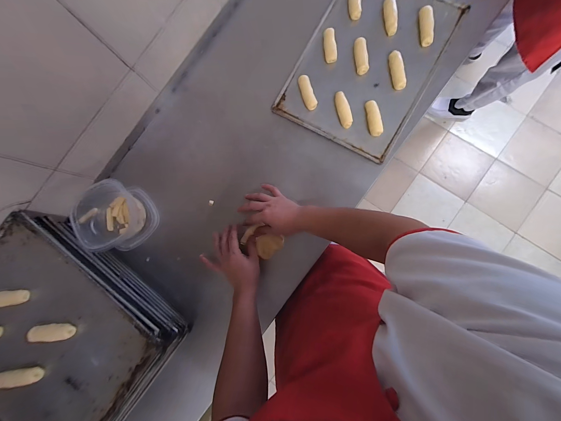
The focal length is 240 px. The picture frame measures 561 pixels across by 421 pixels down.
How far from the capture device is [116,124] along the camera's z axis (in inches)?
25.29

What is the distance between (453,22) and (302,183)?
0.561 metres

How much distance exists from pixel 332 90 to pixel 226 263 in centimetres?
52.7

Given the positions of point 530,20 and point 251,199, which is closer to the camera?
point 251,199

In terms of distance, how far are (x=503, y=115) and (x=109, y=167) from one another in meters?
2.008

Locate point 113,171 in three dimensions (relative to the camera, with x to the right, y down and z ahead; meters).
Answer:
(-0.501, -0.118, 0.718)

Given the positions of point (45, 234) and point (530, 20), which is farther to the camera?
point (530, 20)

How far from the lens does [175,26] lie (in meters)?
0.619

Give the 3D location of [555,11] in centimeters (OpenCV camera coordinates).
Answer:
(82.6, -60.0, 71.9)

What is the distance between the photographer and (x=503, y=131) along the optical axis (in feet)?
4.622

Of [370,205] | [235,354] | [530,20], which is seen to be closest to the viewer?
[235,354]

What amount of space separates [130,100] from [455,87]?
1.725m

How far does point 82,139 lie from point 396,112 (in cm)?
79.4

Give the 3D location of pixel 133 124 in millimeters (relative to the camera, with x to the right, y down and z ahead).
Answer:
(-417, -245, 678)

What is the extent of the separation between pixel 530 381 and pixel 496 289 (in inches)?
2.37

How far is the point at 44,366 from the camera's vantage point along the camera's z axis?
1.719 feet

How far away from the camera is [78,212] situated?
2.123ft

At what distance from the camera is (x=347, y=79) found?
2.069ft

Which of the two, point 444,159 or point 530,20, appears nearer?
point 530,20

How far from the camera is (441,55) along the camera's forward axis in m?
0.605

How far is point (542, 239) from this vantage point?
4.501 feet

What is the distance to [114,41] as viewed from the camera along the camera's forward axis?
0.518m

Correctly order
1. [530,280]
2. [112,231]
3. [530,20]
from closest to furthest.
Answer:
1. [530,280]
2. [112,231]
3. [530,20]
